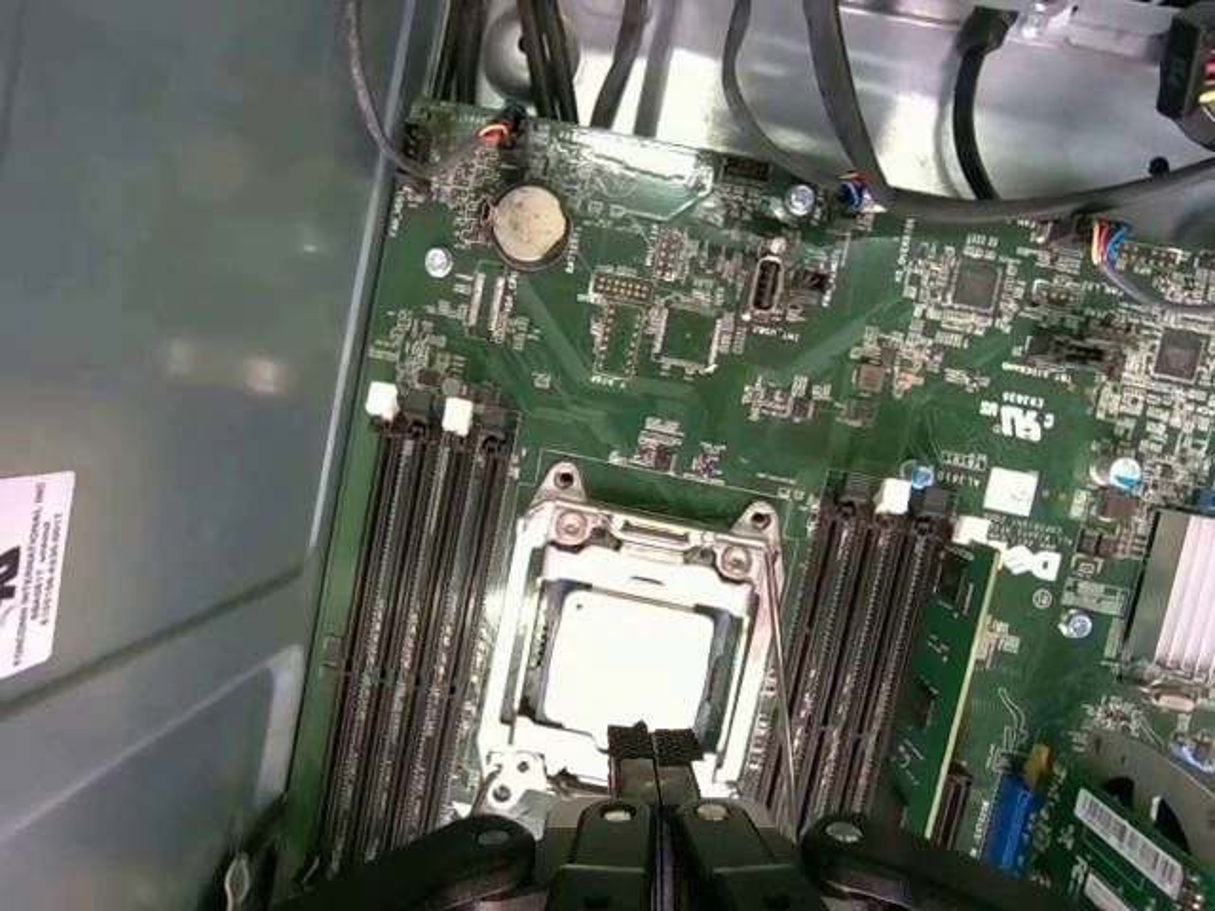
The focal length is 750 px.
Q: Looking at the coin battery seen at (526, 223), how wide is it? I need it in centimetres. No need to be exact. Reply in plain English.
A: The width of the coin battery seen at (526, 223) is 2 centimetres.
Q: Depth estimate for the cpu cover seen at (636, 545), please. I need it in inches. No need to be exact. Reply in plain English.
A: The depth of the cpu cover seen at (636, 545) is 8 inches.
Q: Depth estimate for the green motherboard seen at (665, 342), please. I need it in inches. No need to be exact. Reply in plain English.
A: In this image, the depth of the green motherboard seen at (665, 342) is roughly 8 inches.
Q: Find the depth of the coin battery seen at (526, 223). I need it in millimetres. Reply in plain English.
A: The distance between the lens and the coin battery seen at (526, 223) is 202 millimetres.
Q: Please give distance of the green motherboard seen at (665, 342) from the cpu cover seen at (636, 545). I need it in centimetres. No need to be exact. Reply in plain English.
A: Taking depth into account, the green motherboard seen at (665, 342) and the cpu cover seen at (636, 545) are 6 centimetres apart.
